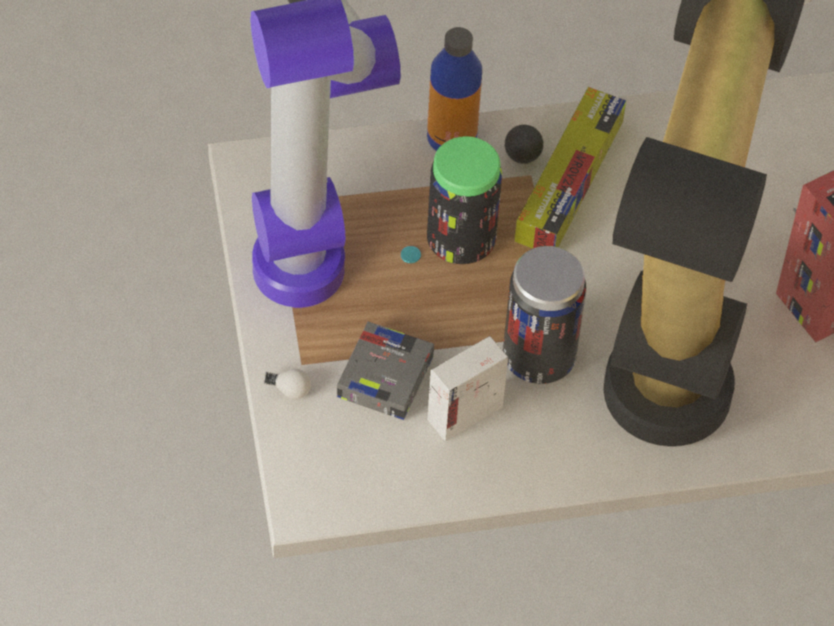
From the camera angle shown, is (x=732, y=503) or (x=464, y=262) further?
(x=732, y=503)

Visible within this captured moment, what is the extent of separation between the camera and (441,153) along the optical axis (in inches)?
108.10

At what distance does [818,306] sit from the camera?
275.1 cm

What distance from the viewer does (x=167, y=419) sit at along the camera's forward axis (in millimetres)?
3491

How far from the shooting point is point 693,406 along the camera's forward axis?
106.37 inches

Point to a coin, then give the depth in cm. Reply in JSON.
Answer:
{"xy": [410, 254], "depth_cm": 283.7}

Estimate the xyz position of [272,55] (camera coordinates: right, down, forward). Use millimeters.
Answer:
(-132, -235, 2445)

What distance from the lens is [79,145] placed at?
147.26 inches

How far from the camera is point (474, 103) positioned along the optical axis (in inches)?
112.42

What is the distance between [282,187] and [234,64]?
47.49 inches

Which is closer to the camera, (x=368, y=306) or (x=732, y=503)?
(x=368, y=306)

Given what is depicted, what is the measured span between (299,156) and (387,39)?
0.18m

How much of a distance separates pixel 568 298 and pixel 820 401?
0.31m

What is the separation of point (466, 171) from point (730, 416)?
0.37m

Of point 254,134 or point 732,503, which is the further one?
point 254,134

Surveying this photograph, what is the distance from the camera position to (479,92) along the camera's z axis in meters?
2.85

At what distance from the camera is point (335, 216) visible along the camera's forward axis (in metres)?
2.72

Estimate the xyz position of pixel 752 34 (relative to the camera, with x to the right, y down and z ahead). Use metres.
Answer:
(0.319, -0.265, 2.551)
